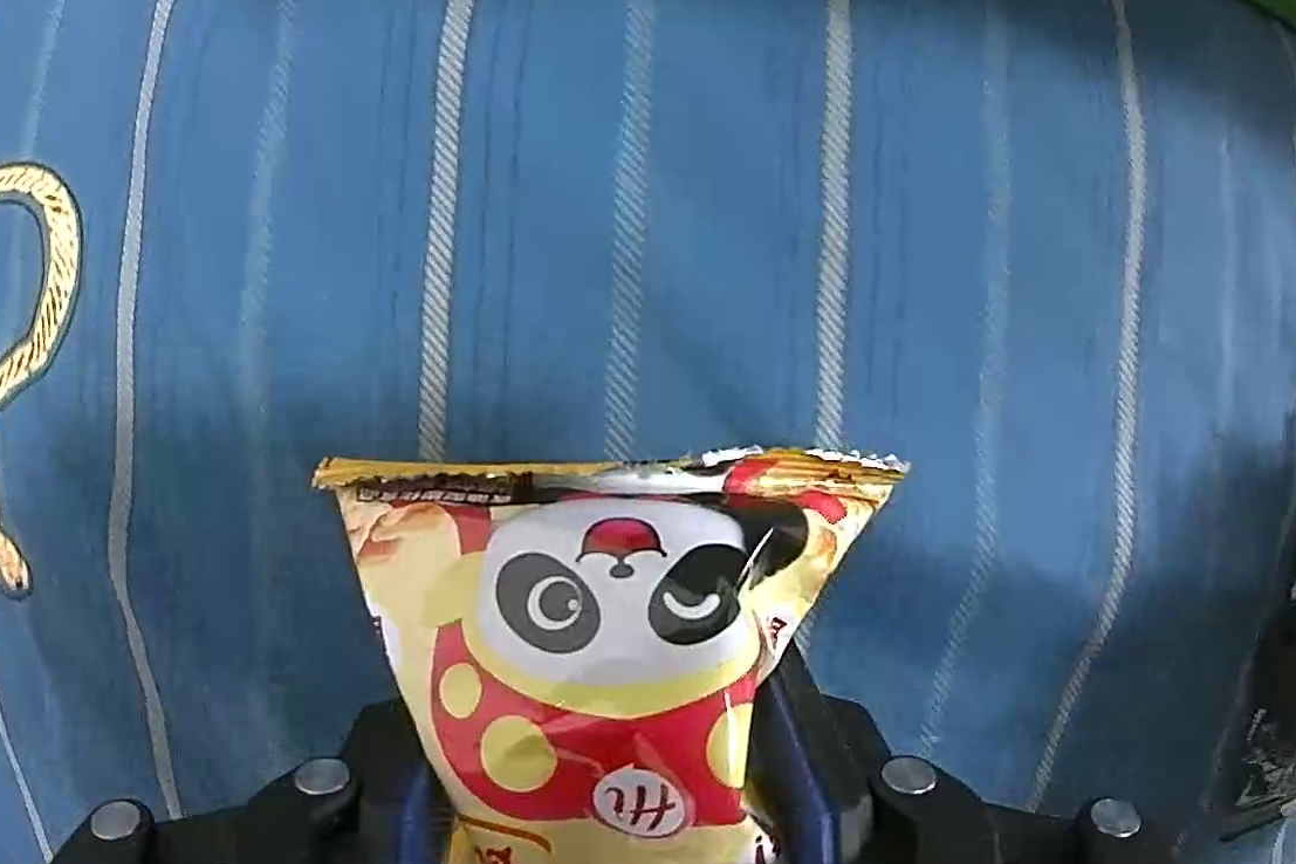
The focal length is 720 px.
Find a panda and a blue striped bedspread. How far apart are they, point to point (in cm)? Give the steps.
Panda: at (617, 662), depth ≈ 8.0 cm
Blue striped bedspread: at (605, 182), depth ≈ 12.0 cm
Difference across the image ≈ 7.1 cm
Depth difference = 12.0 - 8.0 = 4.0 cm
Total distance = √(difference across the image² + depth difference²) = √(7.1² + 4.0²) = 8.1 cm
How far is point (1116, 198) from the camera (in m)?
0.12
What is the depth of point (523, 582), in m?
0.08
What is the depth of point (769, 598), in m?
0.08
